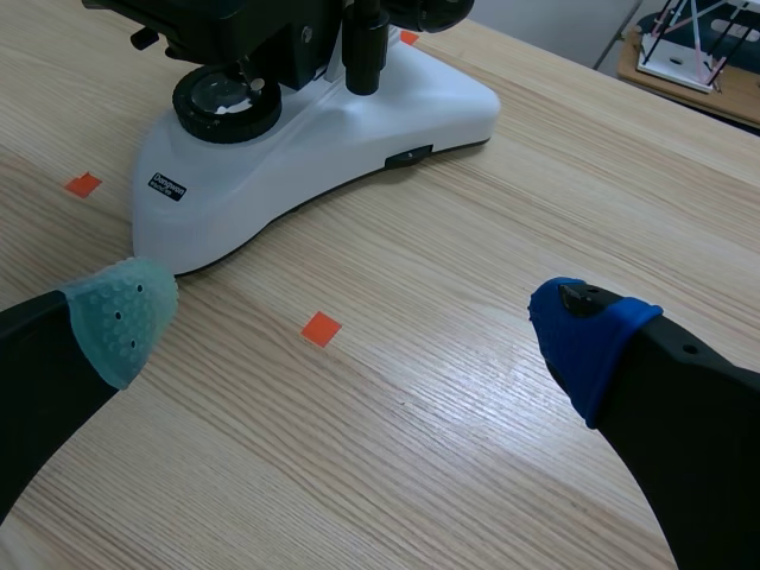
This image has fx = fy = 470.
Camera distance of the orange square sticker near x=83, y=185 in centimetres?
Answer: About 34.3 cm.
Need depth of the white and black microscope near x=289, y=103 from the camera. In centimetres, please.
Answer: About 29.9 cm.
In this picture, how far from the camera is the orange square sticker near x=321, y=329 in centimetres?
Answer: About 30.4 cm.
